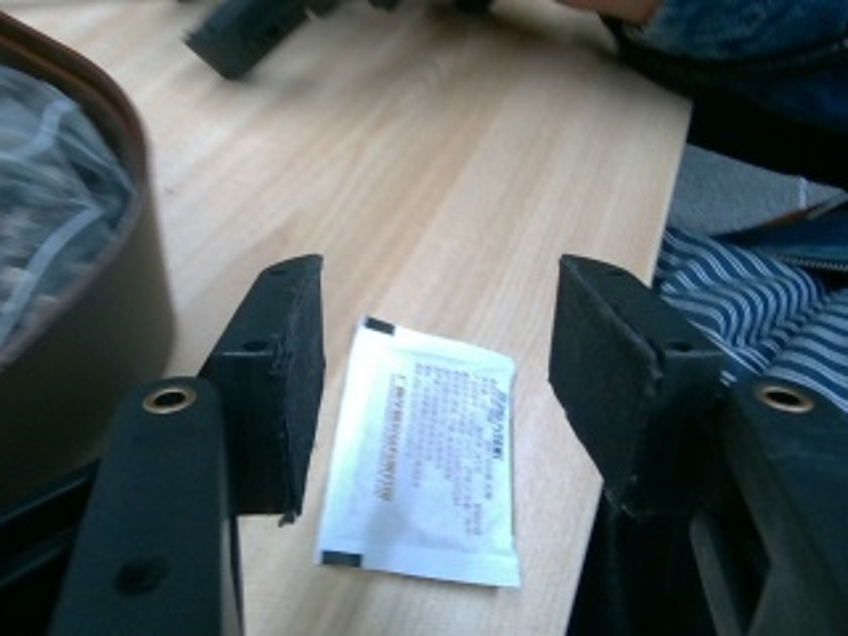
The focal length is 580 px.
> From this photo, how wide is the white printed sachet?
Around 2.0 inches
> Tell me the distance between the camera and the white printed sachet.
Around 6.2 inches
